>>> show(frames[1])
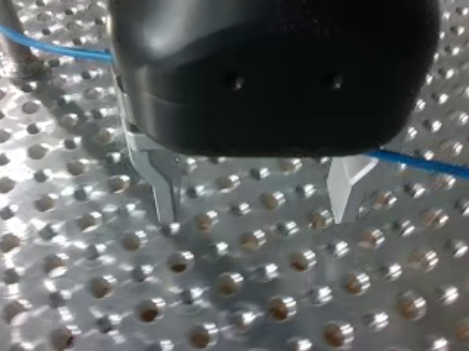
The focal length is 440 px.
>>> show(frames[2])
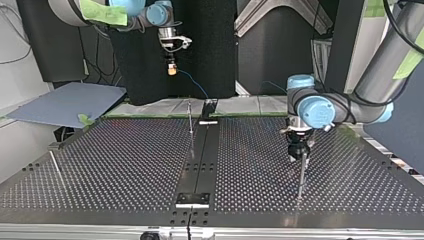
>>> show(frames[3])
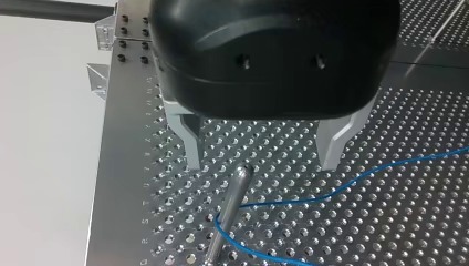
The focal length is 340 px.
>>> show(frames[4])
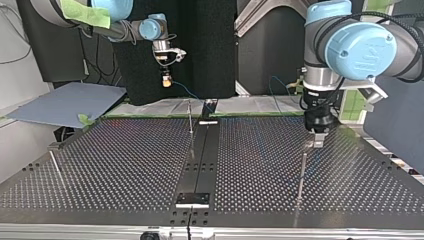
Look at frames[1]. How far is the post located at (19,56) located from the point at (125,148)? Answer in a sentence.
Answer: It comes to 7.1 cm.
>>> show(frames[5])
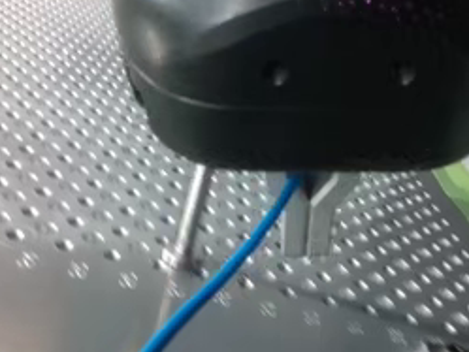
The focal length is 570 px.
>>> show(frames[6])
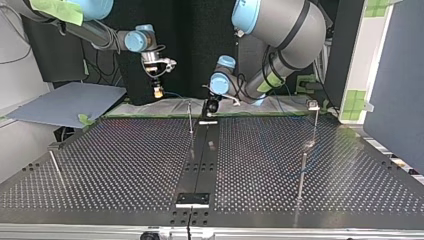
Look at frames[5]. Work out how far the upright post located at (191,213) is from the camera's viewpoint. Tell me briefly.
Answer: Depth: 24.9 cm.
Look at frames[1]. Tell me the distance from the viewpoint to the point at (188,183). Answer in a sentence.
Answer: Its depth is about 18.3 cm.
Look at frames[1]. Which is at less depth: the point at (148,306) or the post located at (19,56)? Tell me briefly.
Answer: Looks like the point at (148,306).
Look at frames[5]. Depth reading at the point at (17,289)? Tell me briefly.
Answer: Looks like 21.5 cm.
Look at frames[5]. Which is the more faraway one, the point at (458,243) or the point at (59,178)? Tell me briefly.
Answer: The point at (458,243).
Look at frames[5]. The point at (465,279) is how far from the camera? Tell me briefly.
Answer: About 31.6 cm from the camera.
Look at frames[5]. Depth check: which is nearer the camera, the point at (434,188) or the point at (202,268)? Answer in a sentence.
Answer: Pretty sure it's the point at (202,268).
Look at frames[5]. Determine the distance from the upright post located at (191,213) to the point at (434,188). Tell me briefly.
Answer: Straight line: 25.1 cm.
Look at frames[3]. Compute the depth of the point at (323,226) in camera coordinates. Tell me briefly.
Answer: Depth: 36.6 cm.
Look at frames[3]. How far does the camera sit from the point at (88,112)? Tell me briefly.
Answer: Roughly 44.3 cm from the viewpoint.
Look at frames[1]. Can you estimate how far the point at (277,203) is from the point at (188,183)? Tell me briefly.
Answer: Straight line: 3.8 cm.
